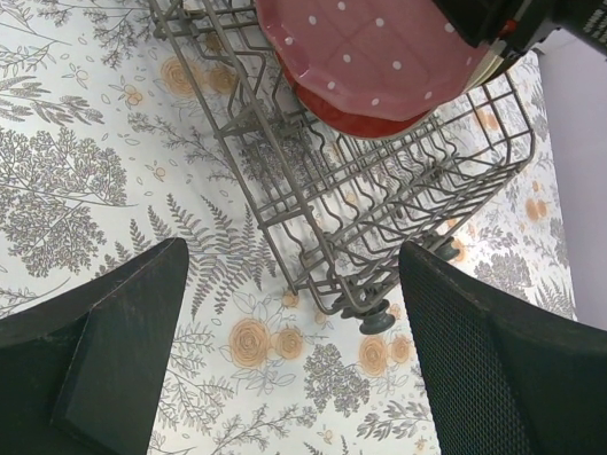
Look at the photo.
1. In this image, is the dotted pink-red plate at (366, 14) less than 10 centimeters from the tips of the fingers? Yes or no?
No.
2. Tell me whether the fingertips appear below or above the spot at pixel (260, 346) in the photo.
Above.
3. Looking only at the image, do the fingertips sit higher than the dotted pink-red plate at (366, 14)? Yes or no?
No.
